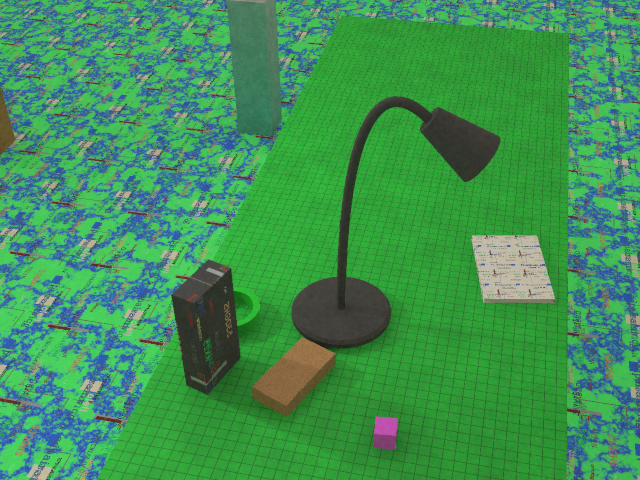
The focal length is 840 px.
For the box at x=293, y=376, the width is 7 centimetres.
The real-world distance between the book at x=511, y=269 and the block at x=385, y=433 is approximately 44 centimetres.
